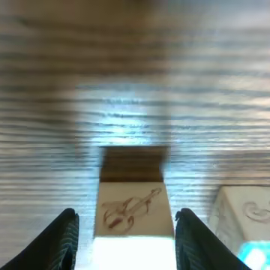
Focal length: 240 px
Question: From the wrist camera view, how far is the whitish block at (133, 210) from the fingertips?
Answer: 0.007 meters away.

